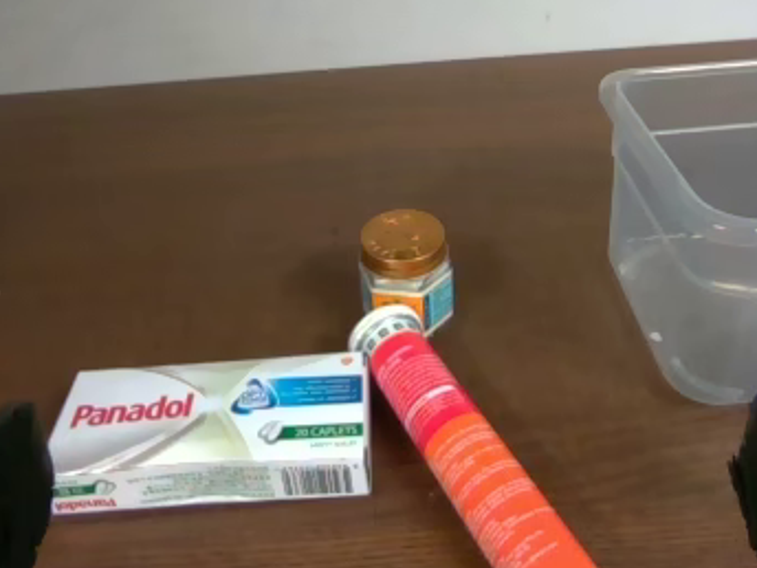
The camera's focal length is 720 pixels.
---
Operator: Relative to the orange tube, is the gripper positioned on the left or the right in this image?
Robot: left
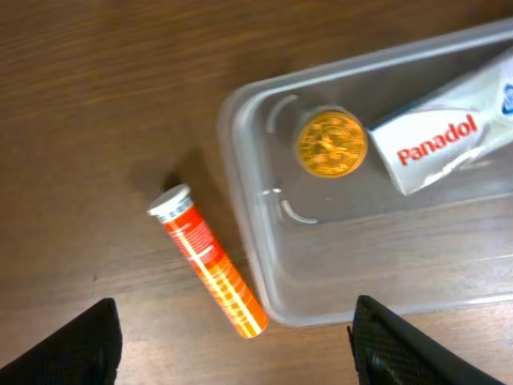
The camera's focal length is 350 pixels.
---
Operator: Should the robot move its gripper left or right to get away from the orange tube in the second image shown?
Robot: right
